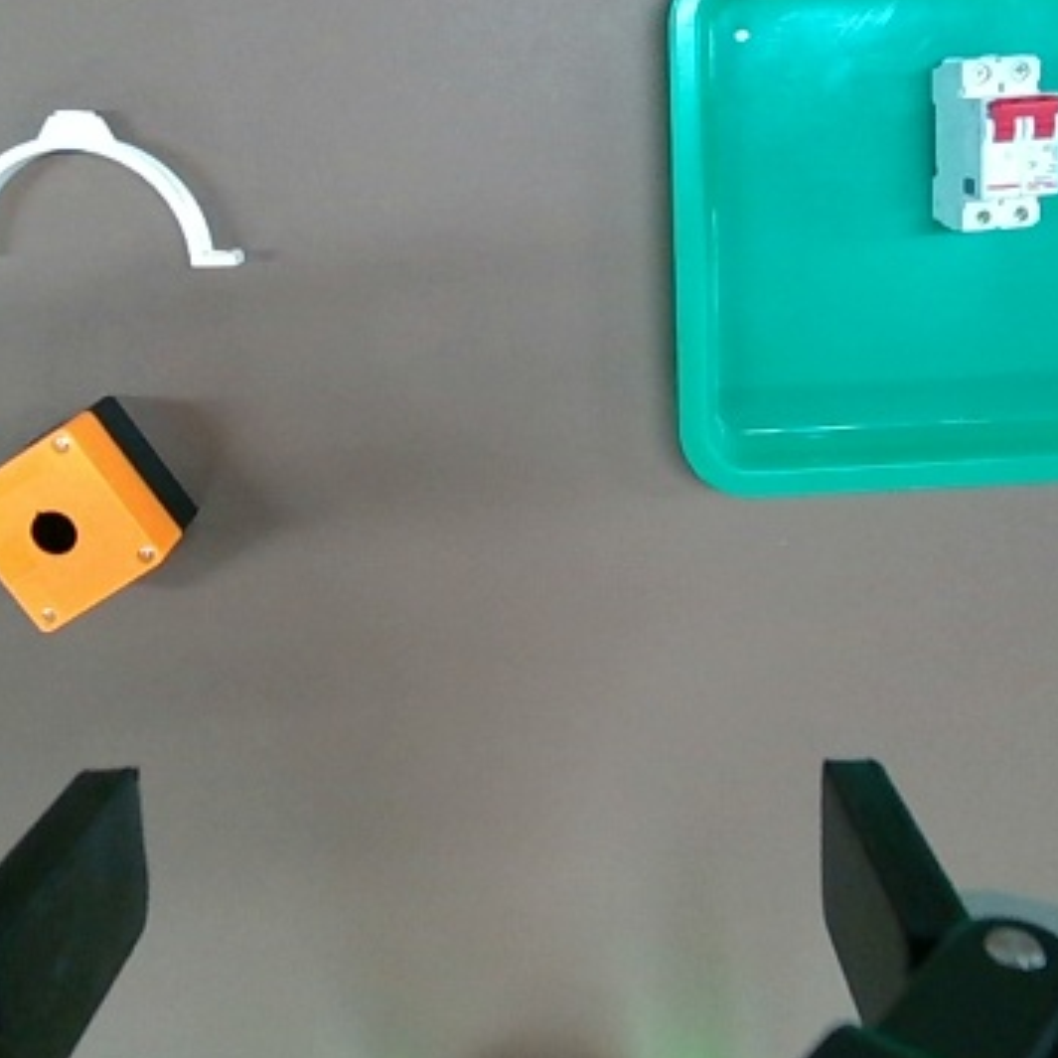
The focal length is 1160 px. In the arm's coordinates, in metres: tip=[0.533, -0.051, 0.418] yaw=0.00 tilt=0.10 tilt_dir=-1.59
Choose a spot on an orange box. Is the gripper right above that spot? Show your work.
Orange box: pixel (84, 511)
Where the gripper would land: (529, 302)
Error right in the image ≈ -0.205 m
Error up in the image ≈ -0.084 m
Image right, in the arm's axes = (cos(yaw), sin(yaw)) = (cos(0.00), sin(0.00)) = (1.000, 0.000)
Image up, in the arm's axes = (-sin(yaw), cos(yaw)) = (0.000, 1.000)
Move = error right · image right + error up · image up = -0.205 · (1.000, 0.000) + (-0.084) · (0.000, 1.000) = (-0.205, -0.084) m
Goal = tip + move = (0.533, -0.051) + (-0.205, -0.084) = (0.328, -0.135) m
Distance to move = √((-0.205)² + (-0.084)²) = 0.222 m
Lined up (within 0.02 m)? 0.222 ≥ 0.02, so no
